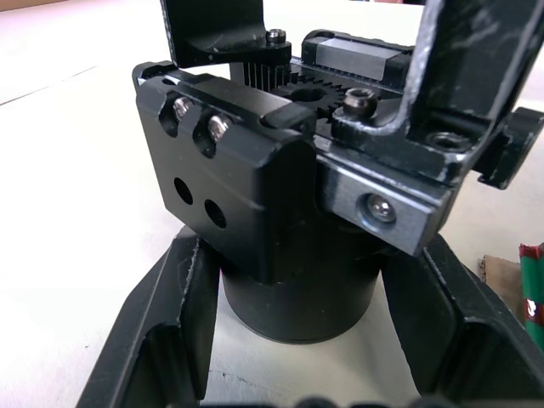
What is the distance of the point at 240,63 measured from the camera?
7.4 centimetres

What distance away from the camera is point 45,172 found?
148 mm

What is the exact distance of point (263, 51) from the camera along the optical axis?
0.074 metres

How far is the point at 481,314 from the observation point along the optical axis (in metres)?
0.057

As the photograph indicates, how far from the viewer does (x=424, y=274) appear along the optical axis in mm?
66

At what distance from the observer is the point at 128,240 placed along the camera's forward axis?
118mm

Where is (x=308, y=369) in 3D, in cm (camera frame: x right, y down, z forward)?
(0.9, 4.3, 8.6)

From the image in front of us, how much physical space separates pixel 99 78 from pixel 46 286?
17.4 centimetres

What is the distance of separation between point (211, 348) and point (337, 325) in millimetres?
31

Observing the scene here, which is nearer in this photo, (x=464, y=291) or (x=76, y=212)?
(x=464, y=291)

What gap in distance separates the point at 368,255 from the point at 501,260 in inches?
2.82

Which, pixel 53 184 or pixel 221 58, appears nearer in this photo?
pixel 221 58

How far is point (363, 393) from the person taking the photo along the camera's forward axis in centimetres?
8.3

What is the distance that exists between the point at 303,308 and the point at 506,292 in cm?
6.9

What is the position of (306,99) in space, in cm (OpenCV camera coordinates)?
(0.7, -2.1, 6.8)

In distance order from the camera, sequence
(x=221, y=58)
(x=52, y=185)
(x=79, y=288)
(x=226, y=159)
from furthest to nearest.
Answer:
1. (x=52, y=185)
2. (x=79, y=288)
3. (x=221, y=58)
4. (x=226, y=159)

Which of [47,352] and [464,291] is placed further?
[47,352]

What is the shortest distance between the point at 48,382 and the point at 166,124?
7.3 centimetres

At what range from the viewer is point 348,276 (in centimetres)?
7.2

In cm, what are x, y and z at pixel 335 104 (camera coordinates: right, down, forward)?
(1.2, -1.8, 6.2)

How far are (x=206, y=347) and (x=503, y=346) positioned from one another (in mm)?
55

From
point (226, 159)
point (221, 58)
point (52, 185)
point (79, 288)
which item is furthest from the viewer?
point (52, 185)

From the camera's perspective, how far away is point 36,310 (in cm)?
9.7
